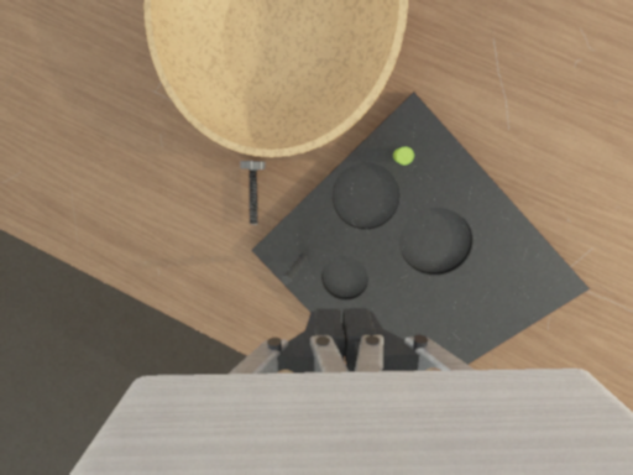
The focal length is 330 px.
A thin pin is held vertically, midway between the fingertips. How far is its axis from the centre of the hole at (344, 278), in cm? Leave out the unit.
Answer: 4
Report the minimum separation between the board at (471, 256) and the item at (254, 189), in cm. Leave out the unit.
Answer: 1
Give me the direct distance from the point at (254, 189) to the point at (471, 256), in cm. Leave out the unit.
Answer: 17
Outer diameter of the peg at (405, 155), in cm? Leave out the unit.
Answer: 1
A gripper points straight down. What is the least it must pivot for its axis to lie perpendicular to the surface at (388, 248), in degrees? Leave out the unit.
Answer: 0
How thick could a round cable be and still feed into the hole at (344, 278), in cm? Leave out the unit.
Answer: 4
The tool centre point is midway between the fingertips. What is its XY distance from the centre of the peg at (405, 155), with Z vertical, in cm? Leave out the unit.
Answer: 7
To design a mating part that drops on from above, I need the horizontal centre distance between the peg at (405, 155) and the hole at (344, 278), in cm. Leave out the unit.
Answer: 11
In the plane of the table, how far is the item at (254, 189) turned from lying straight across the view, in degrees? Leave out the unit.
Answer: 88
